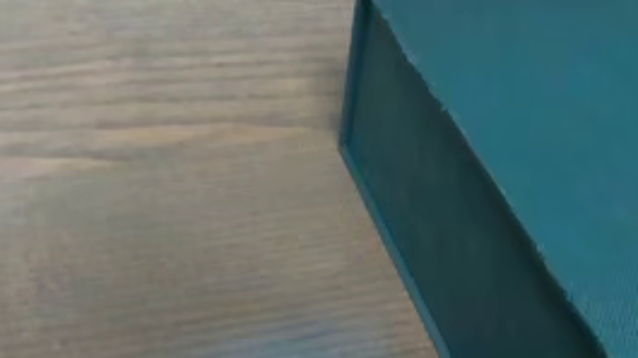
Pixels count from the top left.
The camera is separated from pixel (128, 301) by 10.6 inches.
The distance from the camera to pixel (627, 56) comes out to 9.8 inches.
The z-distance from the camera to pixel (162, 106) is 13.4 inches.
